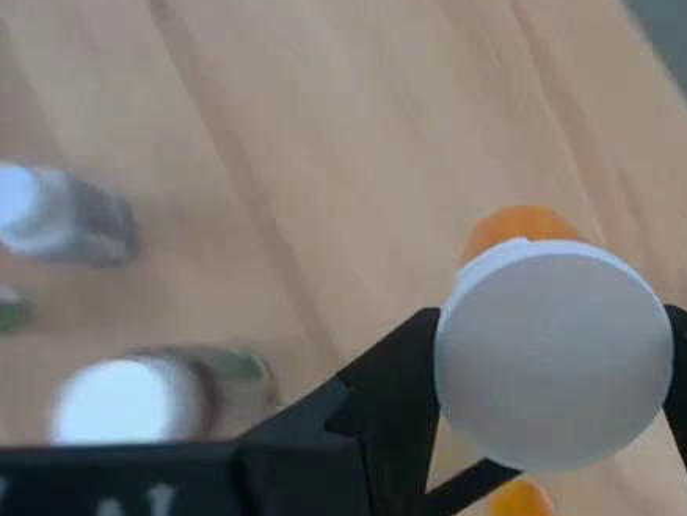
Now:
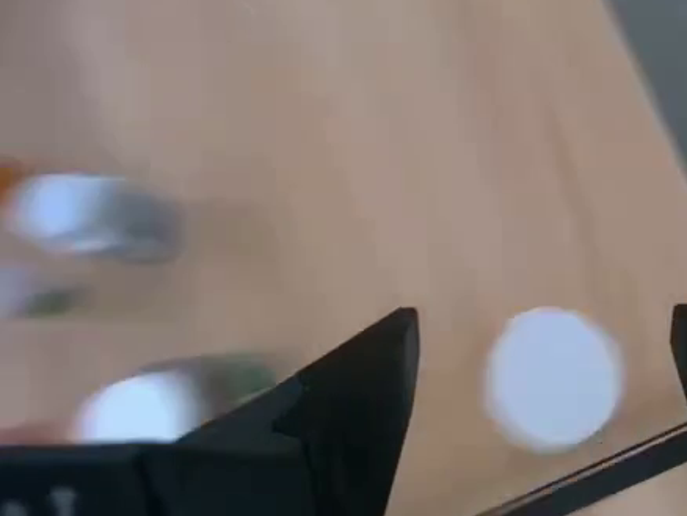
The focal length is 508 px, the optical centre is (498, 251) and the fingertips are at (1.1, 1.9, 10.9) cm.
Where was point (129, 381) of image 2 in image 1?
[106, 370]
